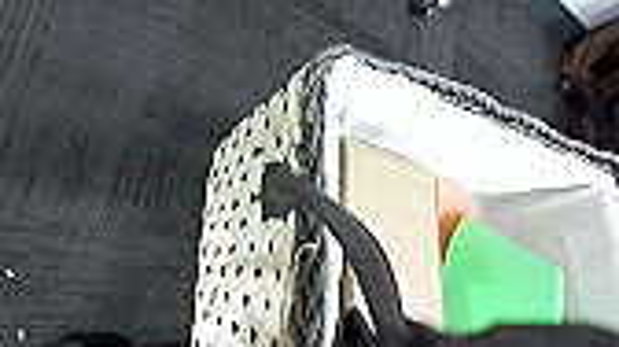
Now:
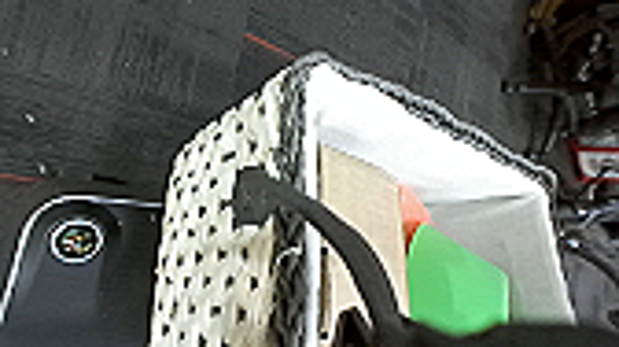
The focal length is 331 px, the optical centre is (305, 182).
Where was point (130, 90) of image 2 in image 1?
[133, 219]
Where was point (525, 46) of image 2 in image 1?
[560, 103]
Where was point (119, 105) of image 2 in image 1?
[120, 239]
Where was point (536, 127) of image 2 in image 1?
hidden
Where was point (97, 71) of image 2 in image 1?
[94, 203]
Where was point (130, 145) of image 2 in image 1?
[132, 286]
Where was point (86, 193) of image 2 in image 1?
out of view
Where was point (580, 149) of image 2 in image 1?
out of view
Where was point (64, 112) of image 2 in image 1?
[52, 258]
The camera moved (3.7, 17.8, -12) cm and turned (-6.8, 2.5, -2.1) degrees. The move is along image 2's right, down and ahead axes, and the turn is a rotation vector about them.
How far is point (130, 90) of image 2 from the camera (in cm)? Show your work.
Match in image 1: (133, 219)
Lens distortion: small
Corrected for the turn = (133, 219) rotated by (6.8, -2.5, 2.1) degrees = (115, 173)
Parallax in y = 173 - 90 = 83 px
Pixels from centre = 173 - 182 = -9 px
Depth = (focal length × move down - pixels from centre × move ahead) / parallax = (331 × 17.8 - (-9) × (-12)) / 83 = (5891.8 - 108) / 83 = 5783.8 / 83 = 69.7 cm
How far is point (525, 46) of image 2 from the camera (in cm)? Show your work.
Match in image 1: (560, 103)
Lens distortion: small
Corrected for the turn = (560, 103) rotated by (6.8, -2.5, 2.1) degrees = (549, 73)
Parallax in y = 73 - 46 = 27 px
Pixels from centre = 73 - 182 = -109 px
Depth = (focal length × move down - pixels from centre × move ahead) / parallax = (331 × 17.8 - (-109) × (-12)) / 27 = (5891.8 - 1308) / 27 = 4583.8 / 27 = 169.8 cm
